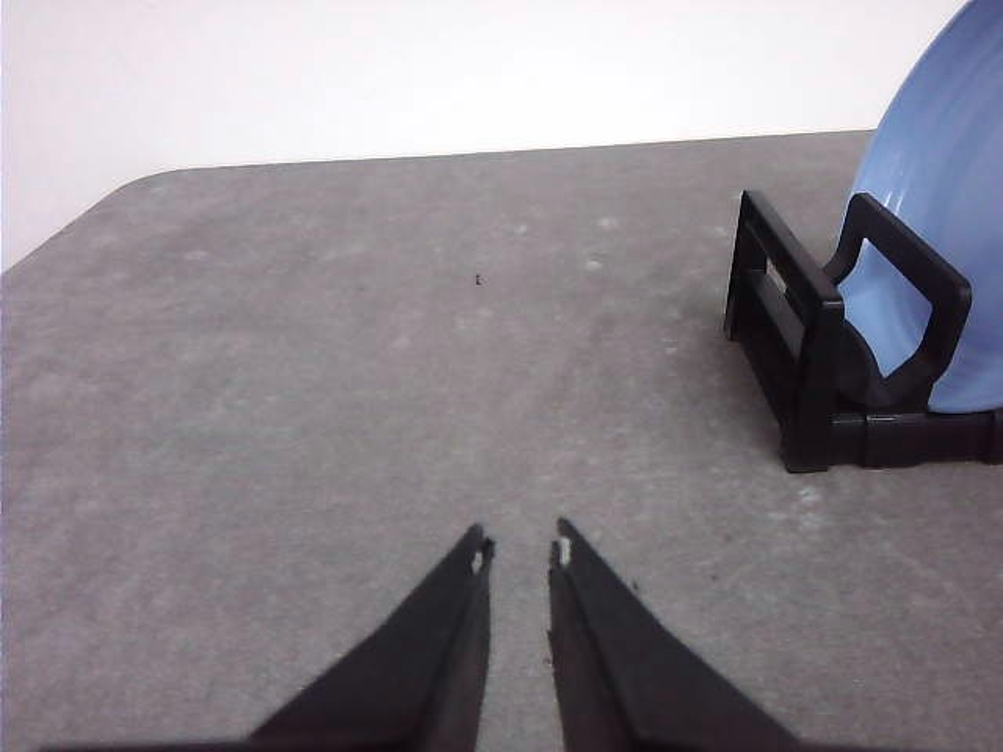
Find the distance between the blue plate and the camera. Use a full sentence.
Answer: In camera coordinates, the blue plate has a depth of 14.1 inches.
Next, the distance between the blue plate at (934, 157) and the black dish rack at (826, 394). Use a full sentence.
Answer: A string stretched from the blue plate at (934, 157) to the black dish rack at (826, 394) would measure 6.4 inches.
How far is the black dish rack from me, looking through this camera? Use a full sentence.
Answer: Along the camera's viewing axis, the black dish rack is 11.2 inches out.
